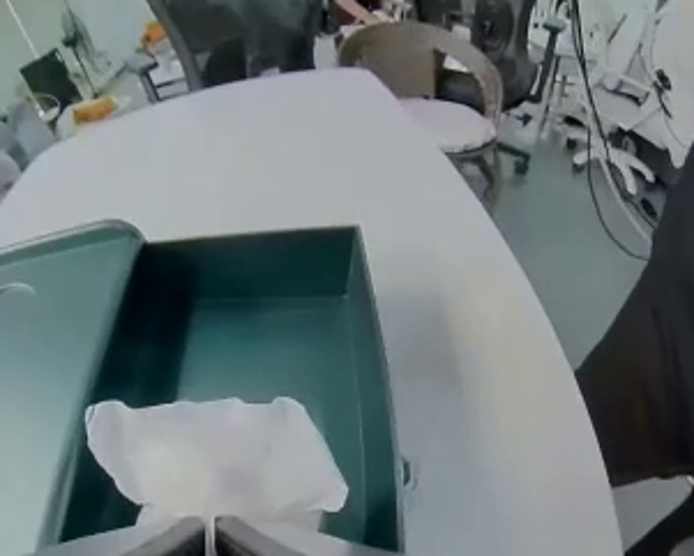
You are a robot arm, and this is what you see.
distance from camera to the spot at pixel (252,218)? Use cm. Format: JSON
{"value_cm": 30.8}
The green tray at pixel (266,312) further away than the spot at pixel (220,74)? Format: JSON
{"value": false}
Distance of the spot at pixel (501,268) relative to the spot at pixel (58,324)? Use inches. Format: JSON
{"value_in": 11.5}
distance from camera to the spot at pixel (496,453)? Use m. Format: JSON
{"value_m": 0.181}
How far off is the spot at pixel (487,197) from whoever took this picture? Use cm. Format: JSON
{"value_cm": 145.1}
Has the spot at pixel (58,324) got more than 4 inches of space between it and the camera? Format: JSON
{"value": true}
